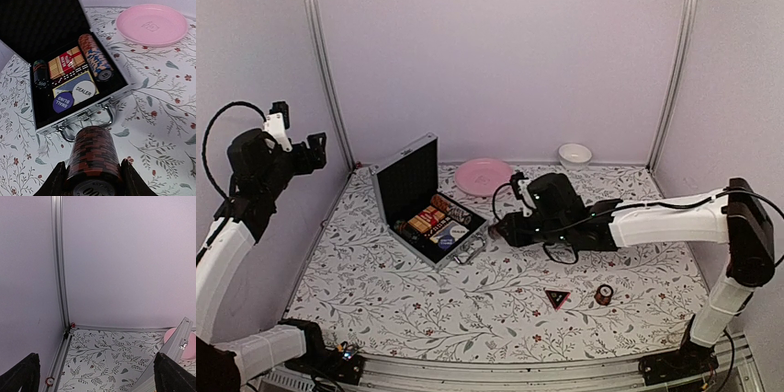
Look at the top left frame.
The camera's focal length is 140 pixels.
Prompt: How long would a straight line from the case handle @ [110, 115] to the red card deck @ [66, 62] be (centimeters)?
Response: Roughly 17.1 centimetres.

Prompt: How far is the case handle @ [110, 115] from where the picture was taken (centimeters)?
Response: Roughly 24.7 centimetres.

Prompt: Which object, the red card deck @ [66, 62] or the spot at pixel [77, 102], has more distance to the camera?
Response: The red card deck @ [66, 62].

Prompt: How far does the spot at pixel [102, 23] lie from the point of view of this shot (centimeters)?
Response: Roughly 40.0 centimetres.

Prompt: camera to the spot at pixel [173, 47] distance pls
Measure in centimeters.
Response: Roughly 28.6 centimetres.

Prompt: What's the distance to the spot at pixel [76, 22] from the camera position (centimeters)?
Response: Roughly 31.2 centimetres.

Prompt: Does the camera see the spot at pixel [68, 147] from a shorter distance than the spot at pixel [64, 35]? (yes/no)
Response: Yes.

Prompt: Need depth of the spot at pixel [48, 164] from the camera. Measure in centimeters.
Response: Roughly 24.5 centimetres.

